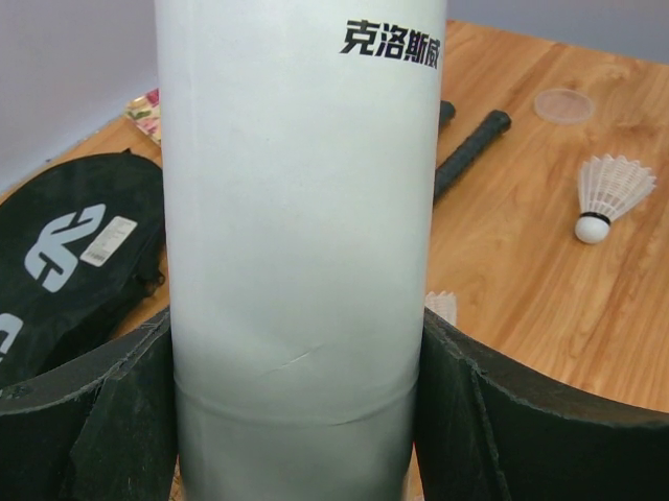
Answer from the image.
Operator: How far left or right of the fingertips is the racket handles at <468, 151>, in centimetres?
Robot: 18.1 centimetres to the right
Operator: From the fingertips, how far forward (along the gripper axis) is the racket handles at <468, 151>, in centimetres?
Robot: 31.6 centimetres
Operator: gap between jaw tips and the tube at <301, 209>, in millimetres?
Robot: 71 millimetres
